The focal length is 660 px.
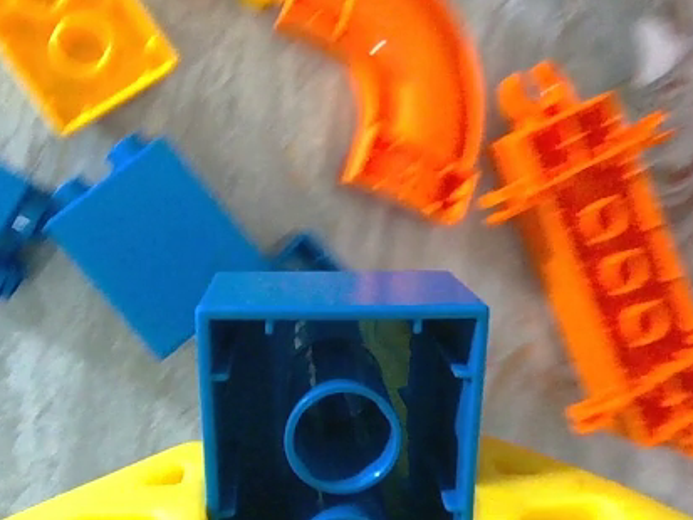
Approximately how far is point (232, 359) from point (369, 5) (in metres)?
0.13

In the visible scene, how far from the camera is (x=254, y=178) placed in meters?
0.18

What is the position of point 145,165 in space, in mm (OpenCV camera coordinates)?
(-44, -21, 139)

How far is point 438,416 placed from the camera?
8.2 centimetres

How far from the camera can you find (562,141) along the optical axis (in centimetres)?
17.8

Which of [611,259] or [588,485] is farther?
[611,259]

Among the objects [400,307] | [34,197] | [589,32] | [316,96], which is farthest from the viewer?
[589,32]

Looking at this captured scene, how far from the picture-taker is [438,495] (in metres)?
0.08

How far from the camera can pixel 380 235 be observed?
188mm

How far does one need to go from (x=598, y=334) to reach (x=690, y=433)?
0.141 feet

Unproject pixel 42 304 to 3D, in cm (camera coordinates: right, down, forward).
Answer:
(-7.7, 1.1, 16.4)

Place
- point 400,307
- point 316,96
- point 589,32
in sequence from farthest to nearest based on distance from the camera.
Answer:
point 589,32, point 316,96, point 400,307

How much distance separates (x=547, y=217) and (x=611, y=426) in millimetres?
67

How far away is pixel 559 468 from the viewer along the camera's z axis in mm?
82

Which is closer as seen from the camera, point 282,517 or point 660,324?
point 282,517

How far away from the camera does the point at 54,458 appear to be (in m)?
0.17

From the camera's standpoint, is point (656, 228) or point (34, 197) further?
point (656, 228)

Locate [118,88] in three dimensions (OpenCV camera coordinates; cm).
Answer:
(-5.3, -4.0, 14.8)

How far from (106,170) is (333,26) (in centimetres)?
7.0

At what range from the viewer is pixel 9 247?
0.457 ft

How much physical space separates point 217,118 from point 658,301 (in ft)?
0.44

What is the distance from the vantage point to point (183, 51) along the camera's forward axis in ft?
0.56

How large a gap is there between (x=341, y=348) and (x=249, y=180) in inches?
3.86
